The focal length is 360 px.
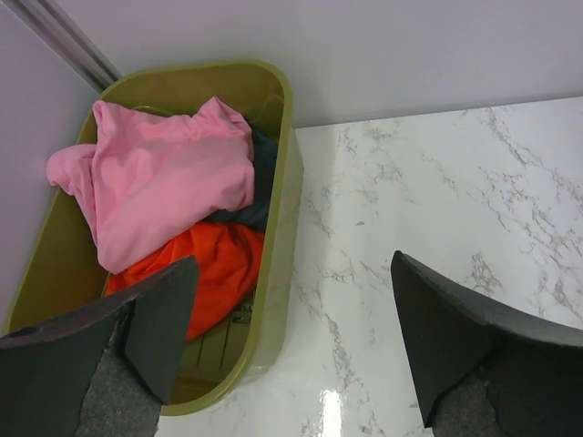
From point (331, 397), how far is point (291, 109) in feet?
1.093

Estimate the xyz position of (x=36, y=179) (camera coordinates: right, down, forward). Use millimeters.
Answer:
(-296, -46, 403)

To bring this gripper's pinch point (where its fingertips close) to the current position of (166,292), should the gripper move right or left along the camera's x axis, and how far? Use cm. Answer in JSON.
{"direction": "left", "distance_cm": 4.0}

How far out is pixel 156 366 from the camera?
0.106 m

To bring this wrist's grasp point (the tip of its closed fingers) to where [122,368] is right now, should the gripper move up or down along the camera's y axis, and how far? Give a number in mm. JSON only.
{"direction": "down", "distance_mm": 18}

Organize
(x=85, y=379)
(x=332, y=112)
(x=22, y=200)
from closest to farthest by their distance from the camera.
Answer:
(x=85, y=379), (x=22, y=200), (x=332, y=112)

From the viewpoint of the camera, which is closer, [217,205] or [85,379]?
[85,379]

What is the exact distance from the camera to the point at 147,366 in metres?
0.100

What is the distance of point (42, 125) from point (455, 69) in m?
0.514

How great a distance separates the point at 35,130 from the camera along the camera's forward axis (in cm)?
40.3

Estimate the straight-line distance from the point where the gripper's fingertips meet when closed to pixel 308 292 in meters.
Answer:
0.333

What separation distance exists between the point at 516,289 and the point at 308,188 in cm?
29.8

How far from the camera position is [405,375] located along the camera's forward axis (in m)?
0.408

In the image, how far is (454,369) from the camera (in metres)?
0.092

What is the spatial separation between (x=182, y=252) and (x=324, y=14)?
31.7 cm

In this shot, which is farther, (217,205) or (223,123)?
(223,123)

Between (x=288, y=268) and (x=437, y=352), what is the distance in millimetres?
353

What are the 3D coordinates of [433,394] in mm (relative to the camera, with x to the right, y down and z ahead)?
(41, 52, 106)

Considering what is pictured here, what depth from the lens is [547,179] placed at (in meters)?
0.455

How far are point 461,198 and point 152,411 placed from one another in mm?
460

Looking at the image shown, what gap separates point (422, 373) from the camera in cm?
11.6

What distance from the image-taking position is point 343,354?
43.3cm

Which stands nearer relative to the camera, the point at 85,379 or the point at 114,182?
the point at 85,379

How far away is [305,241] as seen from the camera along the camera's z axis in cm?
50.1

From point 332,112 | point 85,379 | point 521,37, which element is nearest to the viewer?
point 85,379

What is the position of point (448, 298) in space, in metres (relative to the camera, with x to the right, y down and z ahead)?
(0.041, 0.021, 0.097)

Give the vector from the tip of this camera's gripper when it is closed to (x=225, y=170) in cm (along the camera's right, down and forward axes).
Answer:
(-7.8, -7.4, 25.3)
